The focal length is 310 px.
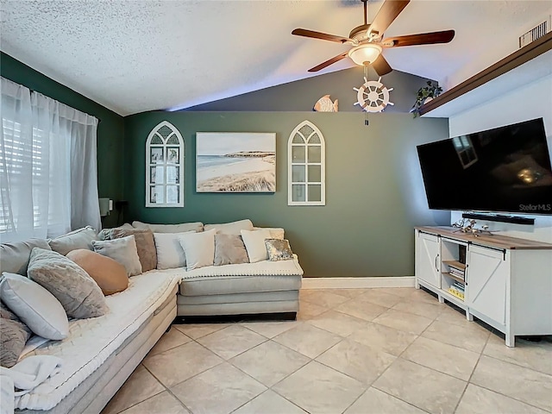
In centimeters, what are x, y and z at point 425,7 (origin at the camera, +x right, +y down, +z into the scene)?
(140, -187, 286)

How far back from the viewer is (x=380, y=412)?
1732 millimetres

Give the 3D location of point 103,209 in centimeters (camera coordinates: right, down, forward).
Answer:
(-200, 2, 353)

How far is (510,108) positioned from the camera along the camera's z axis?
3.16 meters

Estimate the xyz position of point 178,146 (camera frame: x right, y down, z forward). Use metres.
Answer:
(-1.32, -0.82, 4.13)

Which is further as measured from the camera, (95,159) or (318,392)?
(95,159)

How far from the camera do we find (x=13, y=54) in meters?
2.32

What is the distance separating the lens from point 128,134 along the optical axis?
4145 millimetres

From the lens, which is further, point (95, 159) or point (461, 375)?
point (95, 159)

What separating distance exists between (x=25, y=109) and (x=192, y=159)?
193 cm

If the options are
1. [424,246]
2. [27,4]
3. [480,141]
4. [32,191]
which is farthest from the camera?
[424,246]

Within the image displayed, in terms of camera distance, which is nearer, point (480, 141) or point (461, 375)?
point (461, 375)

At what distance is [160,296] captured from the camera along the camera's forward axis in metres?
2.45

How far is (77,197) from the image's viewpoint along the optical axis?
3137 mm

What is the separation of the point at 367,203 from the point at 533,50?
2319 mm

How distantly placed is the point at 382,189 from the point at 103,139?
3.65m

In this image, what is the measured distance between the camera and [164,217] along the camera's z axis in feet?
13.6

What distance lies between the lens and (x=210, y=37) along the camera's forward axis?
2615mm

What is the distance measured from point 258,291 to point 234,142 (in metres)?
2.03

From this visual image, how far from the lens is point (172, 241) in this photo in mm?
3396

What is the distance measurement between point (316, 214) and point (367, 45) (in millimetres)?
2308

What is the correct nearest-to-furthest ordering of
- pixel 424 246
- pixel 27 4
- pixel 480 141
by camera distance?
pixel 27 4, pixel 480 141, pixel 424 246

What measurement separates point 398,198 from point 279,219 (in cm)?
169
